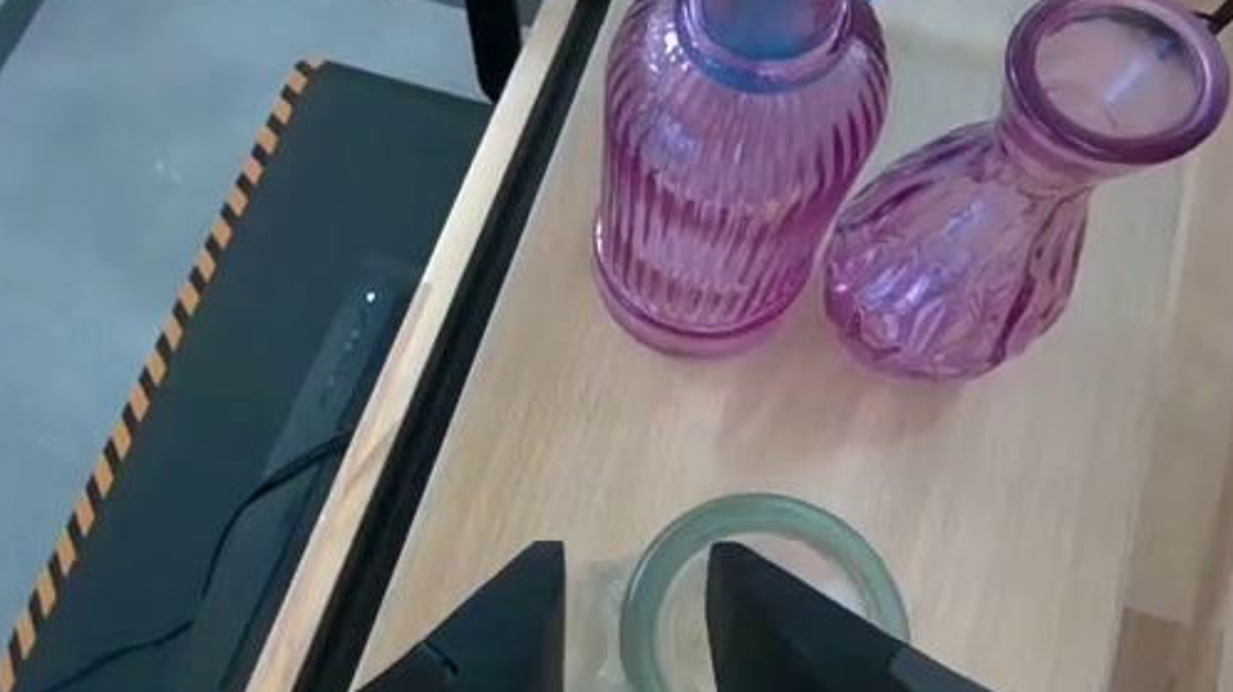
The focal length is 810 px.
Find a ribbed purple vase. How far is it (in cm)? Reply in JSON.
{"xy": [747, 63], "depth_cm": 14.9}
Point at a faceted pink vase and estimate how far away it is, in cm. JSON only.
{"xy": [961, 231], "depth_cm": 17.8}
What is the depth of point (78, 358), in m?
1.318
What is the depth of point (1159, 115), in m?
0.137
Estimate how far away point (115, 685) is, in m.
1.158
